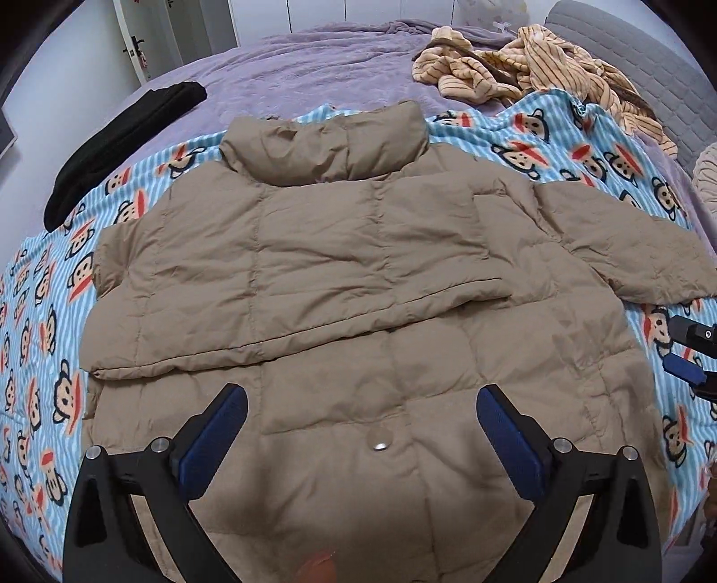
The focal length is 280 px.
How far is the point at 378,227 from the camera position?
0.214 meters

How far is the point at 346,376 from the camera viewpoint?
16.2cm

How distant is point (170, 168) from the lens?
28.6 centimetres

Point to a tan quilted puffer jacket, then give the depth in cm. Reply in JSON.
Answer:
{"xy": [340, 250], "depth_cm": 19.9}

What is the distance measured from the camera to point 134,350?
15.3cm

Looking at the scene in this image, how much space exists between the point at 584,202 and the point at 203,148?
0.518 metres

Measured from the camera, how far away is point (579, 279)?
0.195m

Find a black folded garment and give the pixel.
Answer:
(117, 148)

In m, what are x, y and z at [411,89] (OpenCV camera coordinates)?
(0.100, -0.432, 0.420)

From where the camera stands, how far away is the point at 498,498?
0.384ft

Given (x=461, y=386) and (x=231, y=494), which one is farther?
(x=461, y=386)

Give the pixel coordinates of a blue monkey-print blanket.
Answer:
(40, 314)

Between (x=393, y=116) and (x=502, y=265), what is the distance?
0.196 metres

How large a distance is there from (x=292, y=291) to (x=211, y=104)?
553 mm

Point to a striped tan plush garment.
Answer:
[537, 62]

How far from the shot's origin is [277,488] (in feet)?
0.394

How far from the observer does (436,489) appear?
12.3cm

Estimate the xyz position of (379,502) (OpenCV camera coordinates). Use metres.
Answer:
(0.010, 0.103, 0.119)

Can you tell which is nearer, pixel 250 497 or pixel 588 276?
pixel 250 497

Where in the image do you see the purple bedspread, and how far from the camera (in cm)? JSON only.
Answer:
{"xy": [313, 72], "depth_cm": 45.9}

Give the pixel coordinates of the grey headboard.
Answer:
[636, 54]

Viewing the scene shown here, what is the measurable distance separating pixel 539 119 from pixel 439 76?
0.230 meters

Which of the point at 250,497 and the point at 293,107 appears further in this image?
the point at 293,107
